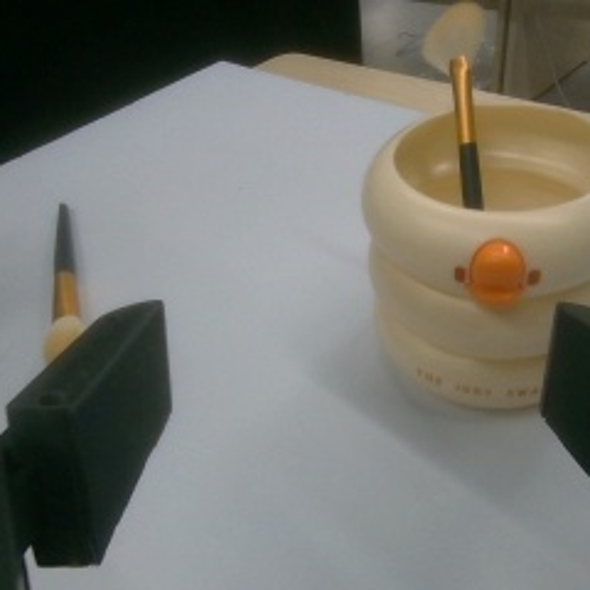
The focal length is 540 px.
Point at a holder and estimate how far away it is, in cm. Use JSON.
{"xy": [505, 288], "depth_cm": 17.0}
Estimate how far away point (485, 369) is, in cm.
20.9
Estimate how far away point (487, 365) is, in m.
0.21
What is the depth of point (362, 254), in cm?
32.3
